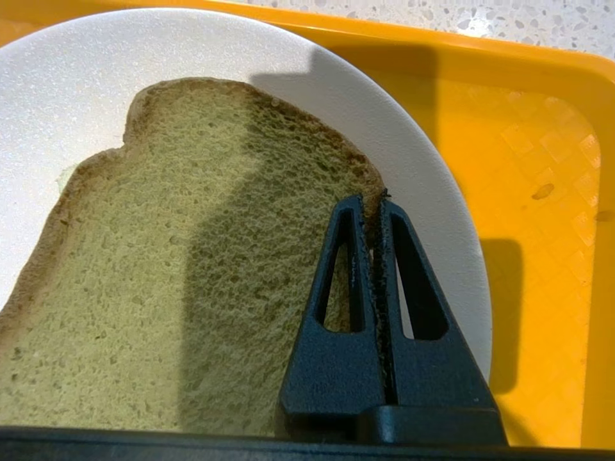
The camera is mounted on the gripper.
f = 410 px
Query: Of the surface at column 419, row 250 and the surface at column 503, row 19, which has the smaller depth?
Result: surface at column 419, row 250
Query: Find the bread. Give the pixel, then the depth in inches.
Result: column 159, row 257, 4.9 inches
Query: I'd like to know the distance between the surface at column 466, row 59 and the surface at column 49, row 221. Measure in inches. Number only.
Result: 5.7
